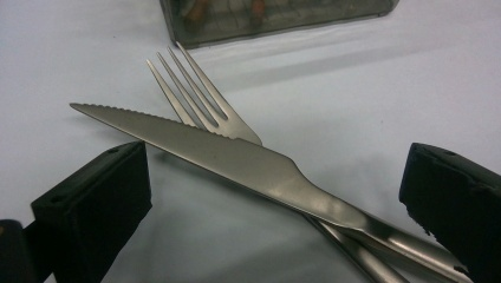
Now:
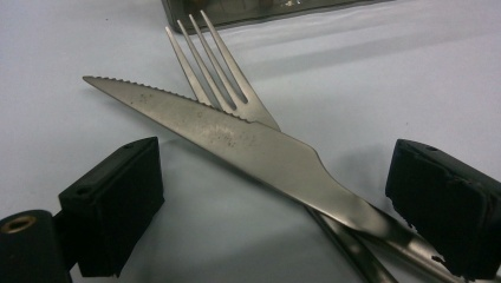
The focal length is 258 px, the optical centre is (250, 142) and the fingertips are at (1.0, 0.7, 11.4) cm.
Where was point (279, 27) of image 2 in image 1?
[267, 43]
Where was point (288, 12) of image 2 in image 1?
[275, 29]
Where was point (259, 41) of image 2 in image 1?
[250, 55]
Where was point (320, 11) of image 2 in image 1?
[303, 28]
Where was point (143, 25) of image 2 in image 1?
[147, 42]
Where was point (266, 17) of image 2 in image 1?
[256, 33]
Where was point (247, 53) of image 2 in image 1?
[241, 64]
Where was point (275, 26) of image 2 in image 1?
[264, 42]
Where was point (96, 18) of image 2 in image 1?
[104, 35]
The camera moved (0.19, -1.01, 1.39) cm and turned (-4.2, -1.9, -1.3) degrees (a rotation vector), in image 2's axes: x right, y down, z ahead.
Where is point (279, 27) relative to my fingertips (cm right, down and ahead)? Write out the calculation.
Same point in image 1: (267, 43)
Lens distortion: small
With the camera's turn undone = (267, 43) rotated by (4.2, 1.9, 1.3) degrees = (279, 21)
Parallax in y = 21 - 27 = -6 px, too small to triangulate
Estimated depth ≈ 13.6 cm
Right of the camera = (x - centre x) * depth / focal length = (279 - 250) * 13.6 / 258 = 1.5 cm
Down from the camera = (y - centre y) * depth / focal length = (27 - 142) * 13.6 / 258 = -6.1 cm
From the fingertips = (right, down, depth) - fingertips = (1.5, -6.1, 13.6) - (1.0, 0.7, 11.4) = (0.5, -6.8, 2.2) cm
Between the fingers? no
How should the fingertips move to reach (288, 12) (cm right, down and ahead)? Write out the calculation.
Same point in image 1: (275, 29)
Lens distortion: small
With the camera's turn undone = (275, 29) rotated by (4.2, 1.9, 1.3) degrees = (288, 6)
Parallax in y = 6 - 12 = -6 px, too small to triangulate
Estimated depth ≈ 13.5 cm
Right of the camera = (x - centre x) * depth / focal length = (288 - 250) * 13.5 / 258 = 2.0 cm
Down from the camera = (y - centre y) * depth / focal length = (12 - 142) * 13.5 / 258 = -6.8 cm
From the fingertips = (right, down, depth) - fingertips = (2.0, -6.8, 13.5) - (1.0, 0.7, 11.4) = (1.0, -7.5, 2.1) cm
Between the fingers? no
